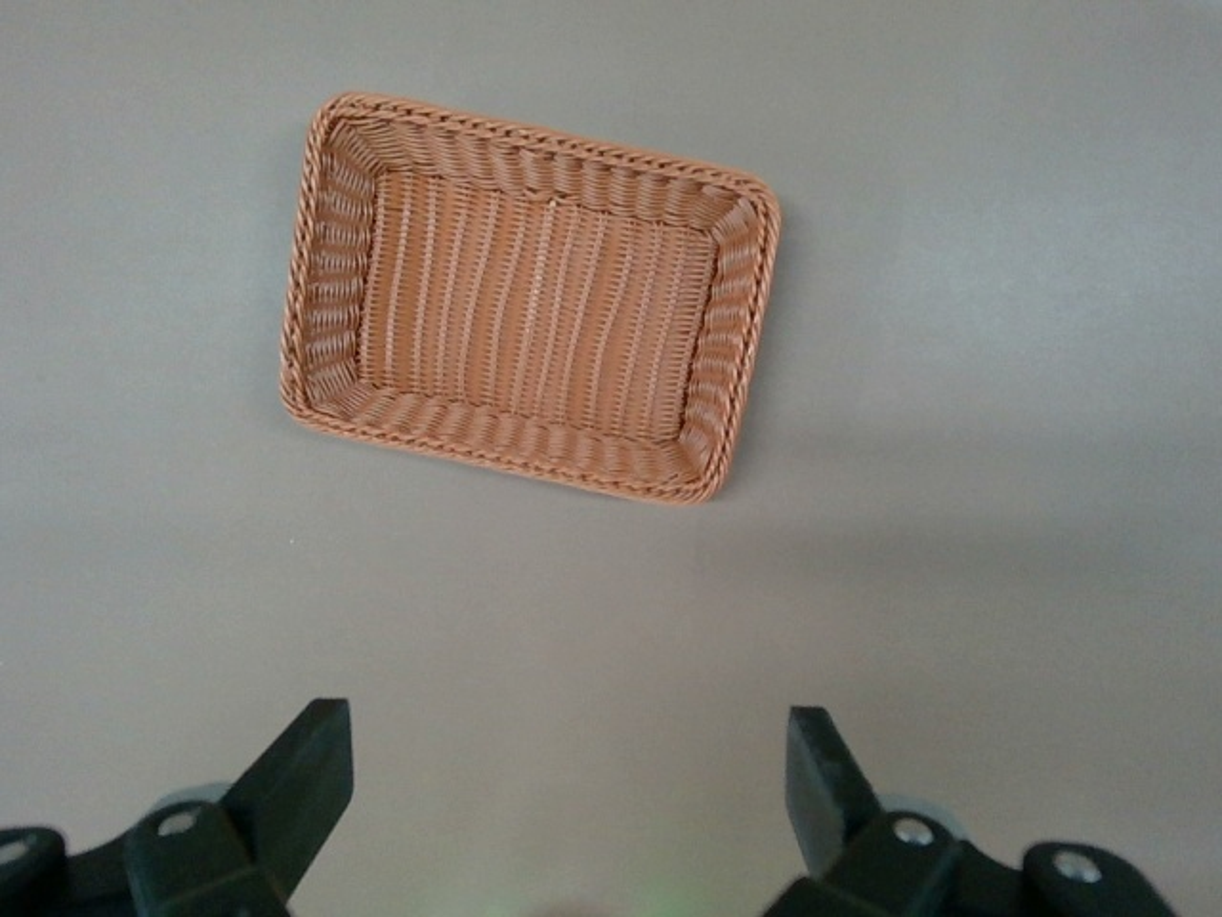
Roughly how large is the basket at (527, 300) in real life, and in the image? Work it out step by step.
True span ≈ 34.6 cm
Opposite edges: (293, 250), (755, 349)
Span in pixels = √((755 - 293)² + (349 - 250)²) = 472 px
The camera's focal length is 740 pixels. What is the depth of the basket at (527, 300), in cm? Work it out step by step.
Depth = focal length × true span / span in pixels = 740 × 34.6 / 472 = 54.2 cm
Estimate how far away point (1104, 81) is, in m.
0.560
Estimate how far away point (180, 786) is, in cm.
67.0
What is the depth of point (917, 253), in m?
0.583
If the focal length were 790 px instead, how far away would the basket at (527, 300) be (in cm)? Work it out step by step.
Depth = focal length × true span / span in pixels = 790 × 34.6 / 472 = 57.9 cm
